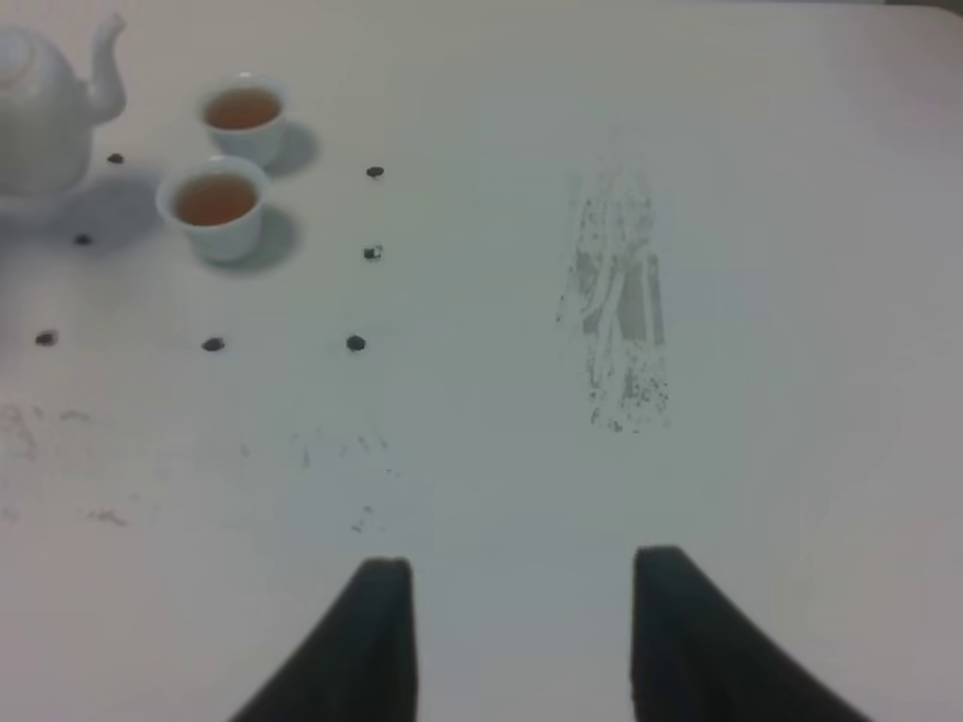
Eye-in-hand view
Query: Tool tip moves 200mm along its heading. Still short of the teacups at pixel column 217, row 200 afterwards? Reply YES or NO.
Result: YES
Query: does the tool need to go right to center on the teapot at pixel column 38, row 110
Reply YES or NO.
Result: NO
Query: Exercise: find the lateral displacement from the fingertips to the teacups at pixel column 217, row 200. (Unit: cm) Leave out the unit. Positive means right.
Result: -13.8
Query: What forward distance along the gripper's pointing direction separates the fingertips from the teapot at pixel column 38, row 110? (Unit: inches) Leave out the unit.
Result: 14.6
